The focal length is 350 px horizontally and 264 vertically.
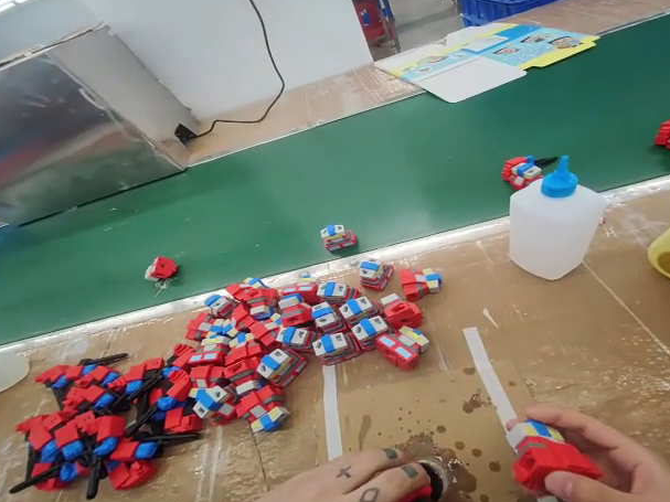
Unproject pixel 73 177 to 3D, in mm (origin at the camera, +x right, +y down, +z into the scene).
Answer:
(-737, -278, 1037)

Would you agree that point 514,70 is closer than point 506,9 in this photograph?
Yes

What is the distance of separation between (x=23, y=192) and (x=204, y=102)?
66.5 cm

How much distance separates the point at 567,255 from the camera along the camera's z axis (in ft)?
1.156

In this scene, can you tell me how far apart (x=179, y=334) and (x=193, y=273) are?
0.515 feet

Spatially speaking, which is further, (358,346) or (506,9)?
(506,9)

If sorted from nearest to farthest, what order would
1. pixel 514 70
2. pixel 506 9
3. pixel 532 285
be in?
pixel 532 285 → pixel 514 70 → pixel 506 9

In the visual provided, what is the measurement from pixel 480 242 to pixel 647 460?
313 millimetres

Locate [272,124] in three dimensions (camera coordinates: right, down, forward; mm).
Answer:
(-188, -520, 1068)

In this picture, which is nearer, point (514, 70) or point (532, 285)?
point (532, 285)

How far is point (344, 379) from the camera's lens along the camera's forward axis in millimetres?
406

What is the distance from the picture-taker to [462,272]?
438 millimetres

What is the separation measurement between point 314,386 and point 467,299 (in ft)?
0.740

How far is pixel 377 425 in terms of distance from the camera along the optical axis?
0.356 meters

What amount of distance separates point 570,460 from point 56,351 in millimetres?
751

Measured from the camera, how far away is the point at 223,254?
0.713 metres

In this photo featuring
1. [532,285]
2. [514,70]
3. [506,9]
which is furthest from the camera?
[506,9]

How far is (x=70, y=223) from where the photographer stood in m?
1.034

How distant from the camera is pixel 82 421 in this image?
45.5 centimetres

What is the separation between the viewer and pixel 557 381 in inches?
12.68

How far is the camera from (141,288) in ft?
2.264

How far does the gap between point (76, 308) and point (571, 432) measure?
2.696 feet

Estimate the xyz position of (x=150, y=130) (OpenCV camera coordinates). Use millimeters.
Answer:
(-499, -439, 975)
